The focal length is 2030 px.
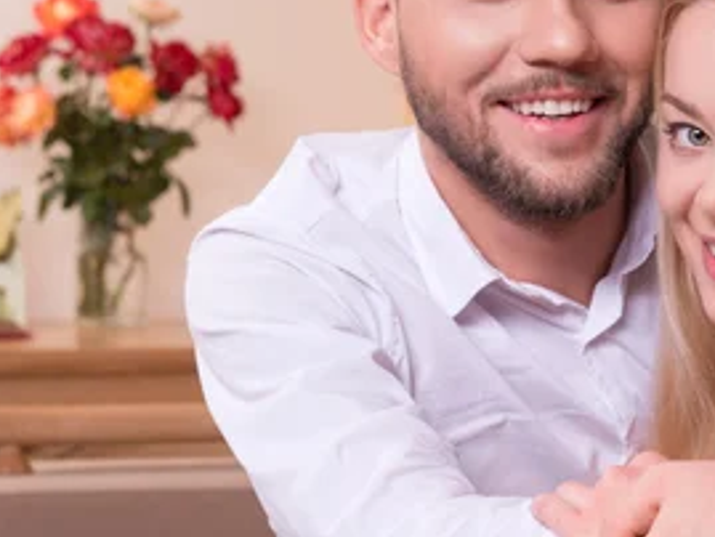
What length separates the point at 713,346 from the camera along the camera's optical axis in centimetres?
152

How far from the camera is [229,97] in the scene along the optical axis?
12.0 feet

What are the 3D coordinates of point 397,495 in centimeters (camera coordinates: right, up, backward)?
(3, -15, -139)

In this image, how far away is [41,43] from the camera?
3.64 m

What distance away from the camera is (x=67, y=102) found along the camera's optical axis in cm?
363

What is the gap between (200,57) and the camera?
3.78 m

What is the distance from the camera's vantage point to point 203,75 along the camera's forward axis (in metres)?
3.96

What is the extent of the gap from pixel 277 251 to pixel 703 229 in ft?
1.28

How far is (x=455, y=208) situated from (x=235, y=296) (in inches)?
9.5

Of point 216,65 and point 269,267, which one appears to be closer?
point 269,267

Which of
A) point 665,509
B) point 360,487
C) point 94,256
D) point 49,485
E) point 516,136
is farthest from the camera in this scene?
point 94,256

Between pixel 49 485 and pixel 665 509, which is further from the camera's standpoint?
pixel 49 485

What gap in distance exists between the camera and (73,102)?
3.64m

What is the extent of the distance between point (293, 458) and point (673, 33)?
0.41 metres

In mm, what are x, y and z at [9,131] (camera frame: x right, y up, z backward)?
(-605, 239, -3589)

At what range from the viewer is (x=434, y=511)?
1.36m

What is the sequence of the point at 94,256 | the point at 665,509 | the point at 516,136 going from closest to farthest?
the point at 665,509 → the point at 516,136 → the point at 94,256

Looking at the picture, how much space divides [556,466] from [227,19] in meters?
2.51

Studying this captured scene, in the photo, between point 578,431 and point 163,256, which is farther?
point 163,256

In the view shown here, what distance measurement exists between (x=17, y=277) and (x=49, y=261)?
14.1 inches

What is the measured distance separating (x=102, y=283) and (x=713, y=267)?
2.41 metres

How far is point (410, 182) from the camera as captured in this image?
177cm

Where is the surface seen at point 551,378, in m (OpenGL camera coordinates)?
(0.16, -0.09, -1.70)
